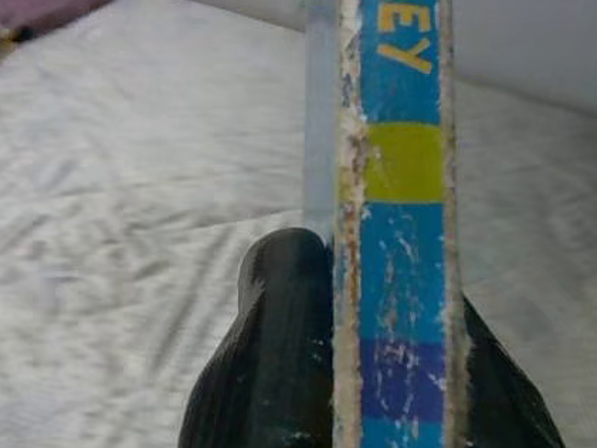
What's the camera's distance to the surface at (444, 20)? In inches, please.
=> 2.5in.
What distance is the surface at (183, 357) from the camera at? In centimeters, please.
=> 52.3cm.
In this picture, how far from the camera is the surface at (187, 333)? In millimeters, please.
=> 547mm.
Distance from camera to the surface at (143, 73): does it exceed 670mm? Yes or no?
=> Yes.
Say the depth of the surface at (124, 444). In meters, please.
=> 0.444m.
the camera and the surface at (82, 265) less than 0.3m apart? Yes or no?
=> No.
